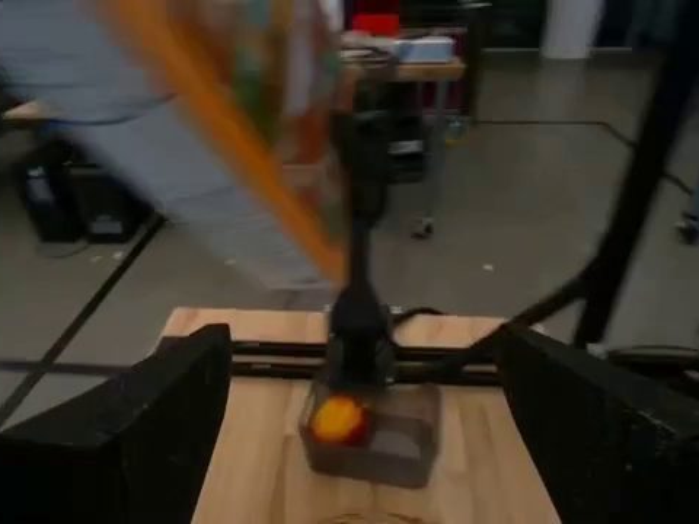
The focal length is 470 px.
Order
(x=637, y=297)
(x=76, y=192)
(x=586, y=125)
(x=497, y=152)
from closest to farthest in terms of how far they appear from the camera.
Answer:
(x=637, y=297) → (x=76, y=192) → (x=497, y=152) → (x=586, y=125)

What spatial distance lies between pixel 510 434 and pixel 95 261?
8.600 feet

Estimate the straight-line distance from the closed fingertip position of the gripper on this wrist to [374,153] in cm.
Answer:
31.2

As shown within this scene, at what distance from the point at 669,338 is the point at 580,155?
93.44 inches

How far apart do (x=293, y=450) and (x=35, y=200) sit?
273.0 centimetres

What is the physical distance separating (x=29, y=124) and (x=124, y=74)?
10.918 ft

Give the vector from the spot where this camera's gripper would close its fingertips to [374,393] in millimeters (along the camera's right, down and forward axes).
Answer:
(35, 197, 667)

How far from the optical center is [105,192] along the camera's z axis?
2699 millimetres

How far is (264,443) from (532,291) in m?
2.037

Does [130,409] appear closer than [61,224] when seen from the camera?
Yes

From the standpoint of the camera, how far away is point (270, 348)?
34.70 inches

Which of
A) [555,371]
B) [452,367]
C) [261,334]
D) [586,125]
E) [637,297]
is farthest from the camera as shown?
[586,125]

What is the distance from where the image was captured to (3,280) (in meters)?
2.522

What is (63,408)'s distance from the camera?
2.50 inches

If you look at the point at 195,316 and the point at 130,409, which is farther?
the point at 195,316

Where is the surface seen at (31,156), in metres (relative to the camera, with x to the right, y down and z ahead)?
(-1.879, -0.624, 2.696)

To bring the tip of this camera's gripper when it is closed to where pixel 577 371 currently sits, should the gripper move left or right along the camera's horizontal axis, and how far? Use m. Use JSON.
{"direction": "right", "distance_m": 0.033}

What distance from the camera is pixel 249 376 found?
0.842 m

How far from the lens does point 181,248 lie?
2.834 m

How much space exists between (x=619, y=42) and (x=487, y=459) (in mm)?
7083

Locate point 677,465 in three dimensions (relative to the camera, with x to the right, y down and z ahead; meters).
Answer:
(0.042, 0.026, 0.062)

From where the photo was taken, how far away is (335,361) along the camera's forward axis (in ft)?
2.582

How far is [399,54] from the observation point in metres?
2.436

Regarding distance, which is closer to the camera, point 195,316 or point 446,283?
point 195,316

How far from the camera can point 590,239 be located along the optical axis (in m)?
2.892

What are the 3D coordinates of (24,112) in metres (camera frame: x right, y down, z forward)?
(-1.910, -0.876, 2.677)

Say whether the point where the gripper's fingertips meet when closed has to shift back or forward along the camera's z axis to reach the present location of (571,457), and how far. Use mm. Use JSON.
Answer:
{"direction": "back", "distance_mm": 27}
